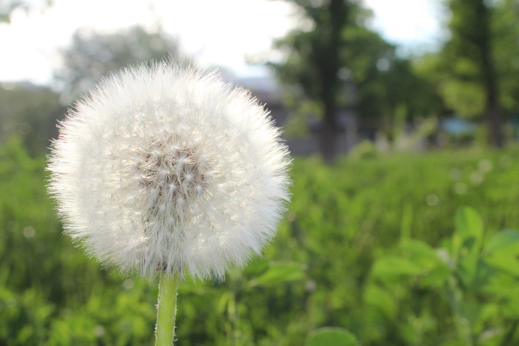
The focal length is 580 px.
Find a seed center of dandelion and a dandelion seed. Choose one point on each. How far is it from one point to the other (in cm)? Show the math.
Seed center of dandelion: pixel (169, 176), depth ≈ 10.9 cm
Dandelion seed: pixel (168, 174), depth ≈ 10.8 cm
Gap across the image ≈ 0.0 cm
Depth gap = 10.9 − 10.8 = 0.1 cm
Distance = √(gap across the image² + depth gap²) = √(0.0² + 0.1²) = 0.1 cm
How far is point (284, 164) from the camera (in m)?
0.11
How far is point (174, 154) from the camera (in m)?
0.11
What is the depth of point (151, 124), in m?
0.11
